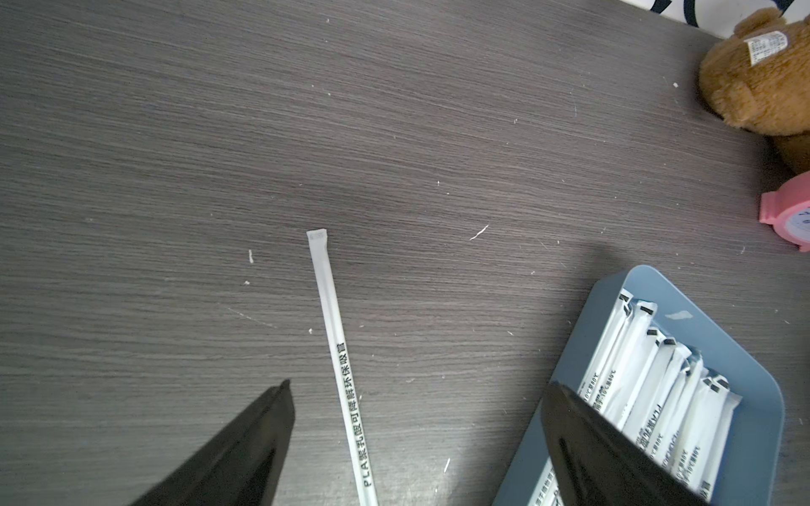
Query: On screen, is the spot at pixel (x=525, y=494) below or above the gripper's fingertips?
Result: below
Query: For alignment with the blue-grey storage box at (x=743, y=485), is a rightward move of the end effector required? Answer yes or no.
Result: yes
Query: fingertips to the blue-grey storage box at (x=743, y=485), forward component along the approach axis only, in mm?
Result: 61 mm
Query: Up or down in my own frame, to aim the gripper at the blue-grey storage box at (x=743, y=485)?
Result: down
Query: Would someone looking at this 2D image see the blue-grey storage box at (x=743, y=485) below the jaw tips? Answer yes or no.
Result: yes
